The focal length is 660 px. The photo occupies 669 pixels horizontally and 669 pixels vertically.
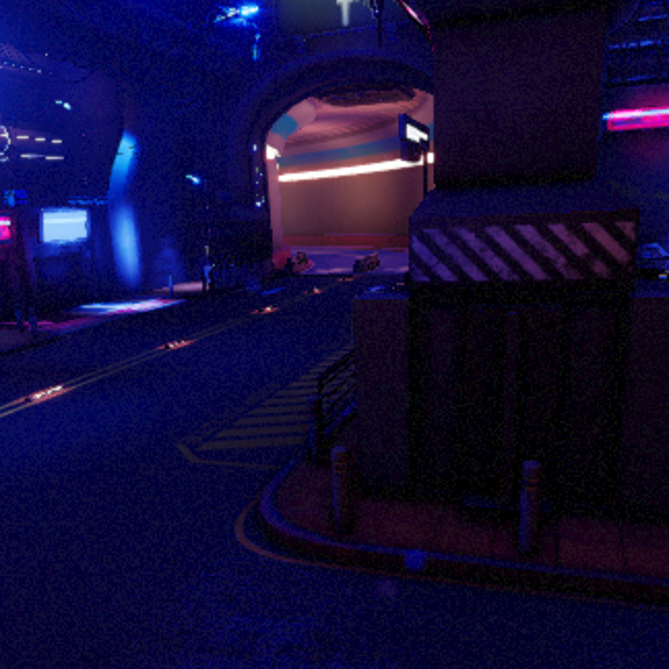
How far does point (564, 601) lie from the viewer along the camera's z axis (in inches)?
260

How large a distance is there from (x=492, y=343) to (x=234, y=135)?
116 feet

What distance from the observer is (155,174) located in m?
38.0

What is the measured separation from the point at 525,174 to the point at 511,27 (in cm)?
170

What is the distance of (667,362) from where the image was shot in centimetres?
763

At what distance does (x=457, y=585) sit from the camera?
6994mm

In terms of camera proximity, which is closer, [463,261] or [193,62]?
[463,261]

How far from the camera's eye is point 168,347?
21245mm

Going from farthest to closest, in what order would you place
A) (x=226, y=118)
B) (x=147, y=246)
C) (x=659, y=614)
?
(x=226, y=118), (x=147, y=246), (x=659, y=614)

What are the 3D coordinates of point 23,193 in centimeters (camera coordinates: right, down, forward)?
(-1470, -649, 3175)

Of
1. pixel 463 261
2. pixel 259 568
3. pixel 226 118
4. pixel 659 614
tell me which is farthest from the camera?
pixel 226 118

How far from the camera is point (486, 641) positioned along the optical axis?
6.03m

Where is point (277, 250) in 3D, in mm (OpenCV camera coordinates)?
(-4190, -5804, 48834)

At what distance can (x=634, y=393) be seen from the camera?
7.79 metres

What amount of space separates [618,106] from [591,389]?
29819 mm

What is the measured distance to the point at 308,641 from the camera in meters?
6.12

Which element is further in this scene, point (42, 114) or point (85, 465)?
point (42, 114)

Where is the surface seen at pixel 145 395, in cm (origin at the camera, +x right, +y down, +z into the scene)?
(-450, 151, 1554)

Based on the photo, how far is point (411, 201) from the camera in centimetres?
6560

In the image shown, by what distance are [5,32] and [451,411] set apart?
22475 millimetres

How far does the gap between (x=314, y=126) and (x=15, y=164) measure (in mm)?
35281

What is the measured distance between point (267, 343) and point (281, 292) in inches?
563

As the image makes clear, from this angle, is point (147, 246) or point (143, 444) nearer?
point (143, 444)
